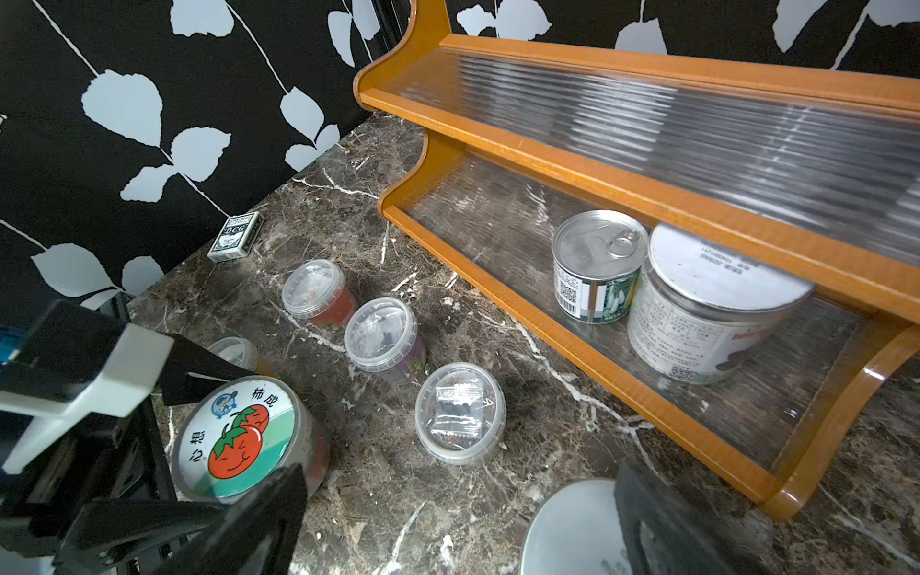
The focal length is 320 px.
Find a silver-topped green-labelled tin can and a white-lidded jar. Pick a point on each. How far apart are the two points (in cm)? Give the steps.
Silver-topped green-labelled tin can: pixel (602, 240), depth ≈ 27.2 cm
White-lidded jar: pixel (461, 416), depth ≈ 24.2 cm
Difference in the image plane ≈ 17.4 cm
Depth difference = 27.2 − 24.2 = 3.0 cm
Distance = √(difference in the image plane² + depth difference²) = √(17.4² + 3.0²) = 17.7 cm
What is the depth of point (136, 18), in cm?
48.2
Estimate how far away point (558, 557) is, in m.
0.15
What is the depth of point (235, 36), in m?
0.56
